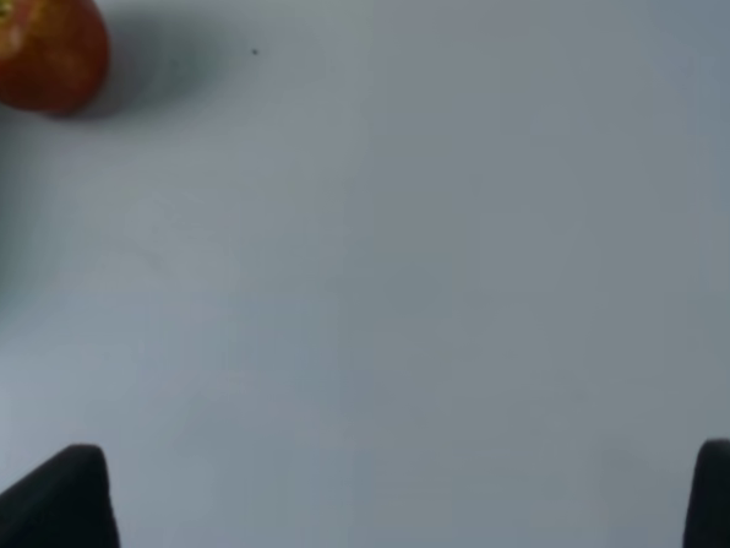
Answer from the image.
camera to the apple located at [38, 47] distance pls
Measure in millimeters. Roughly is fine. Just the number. 386
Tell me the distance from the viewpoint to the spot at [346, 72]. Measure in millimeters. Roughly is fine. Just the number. 427
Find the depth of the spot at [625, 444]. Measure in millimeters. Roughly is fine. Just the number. 359
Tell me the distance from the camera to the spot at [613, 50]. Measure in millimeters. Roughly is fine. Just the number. 409
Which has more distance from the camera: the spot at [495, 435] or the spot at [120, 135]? spot at [120, 135]
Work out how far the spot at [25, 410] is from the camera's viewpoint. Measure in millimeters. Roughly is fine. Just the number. 402
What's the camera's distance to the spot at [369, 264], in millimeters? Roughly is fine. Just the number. 397
